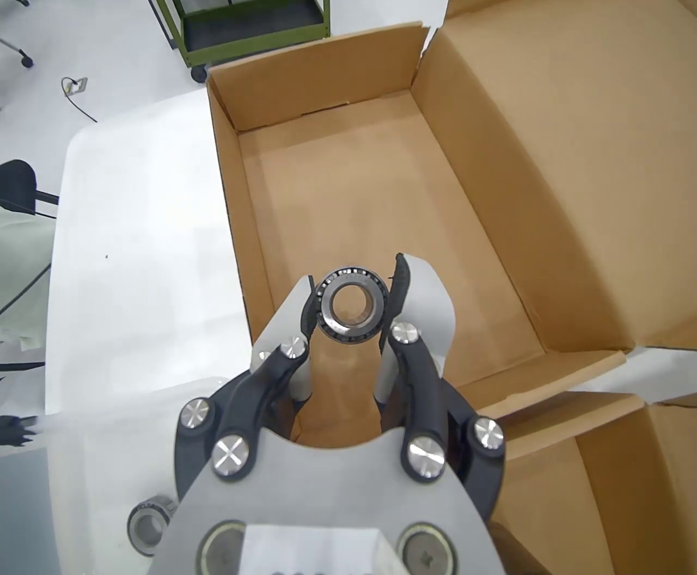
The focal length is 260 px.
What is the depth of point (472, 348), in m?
0.20
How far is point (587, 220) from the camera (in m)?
0.15
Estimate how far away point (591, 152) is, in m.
0.16
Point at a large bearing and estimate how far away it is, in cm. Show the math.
Pixel: (366, 326)
Edge pixels: (352, 267), (352, 343)
Size in pixels = 343 − 267 = 76 px
True size ≈ 3.7 cm
Distance = focal length × true size ÷ size in pixels = 260 × 3.7 ÷ 76 = 12.7 cm
